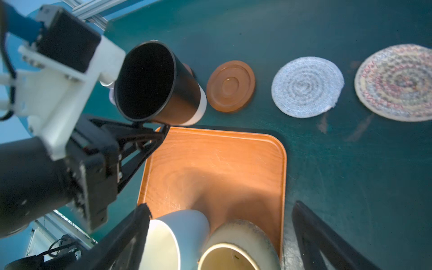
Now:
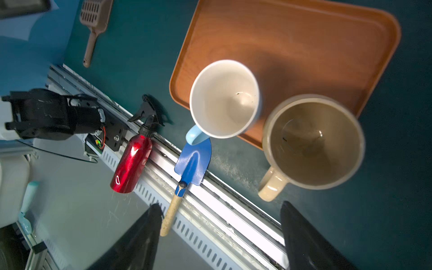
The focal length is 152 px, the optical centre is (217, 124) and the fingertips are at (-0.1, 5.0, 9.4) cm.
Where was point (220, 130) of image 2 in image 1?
out of view
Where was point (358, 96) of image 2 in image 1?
[277, 200]
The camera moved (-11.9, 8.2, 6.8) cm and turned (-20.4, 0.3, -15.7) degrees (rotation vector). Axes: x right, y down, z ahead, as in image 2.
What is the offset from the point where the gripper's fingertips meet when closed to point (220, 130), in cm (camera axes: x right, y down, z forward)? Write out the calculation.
In image 1: out of view, so can't triangulate
Depth ≈ 19.3 cm
Right of the camera ≈ 0.4 cm
Down from the camera ≈ 0.6 cm
Offset = (right, down, depth) − fingertips = (0.4, 0.6, 19.3) − (-0.1, 5.0, 9.4) = (0.5, -4.4, 9.9) cm
Would closing now pinch that exact spot? no
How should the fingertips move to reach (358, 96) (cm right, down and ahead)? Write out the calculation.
In image 1: (277, 200)
Lens distortion: small
Without the rotation = (277, 200) rotated by (20.4, -0.3, 15.7) degrees = (256, 152)
Disparity in x = 256 − 358 = -102 px
Pixels from centre = 256 − 217 = 39 px
Depth = (focal length × move right − pixels from centre × move ahead) ÷ disparity = (152 × (-11.9) − 39 × 6.8) ÷ (-102) = (-1808.8 − 265.2) ÷ (-102) = -2074 ÷ (-102) = 20.3 cm
Right of the camera ≈ 18.9 cm
Down from the camera ≈ -3.6 cm
Offset = (right, down, depth) − fingertips = (18.9, -3.6, 20.3) − (-0.1, 5.0, 9.4) = (19.0, -8.6, 10.9) cm
Would closing now pinch that exact spot? no
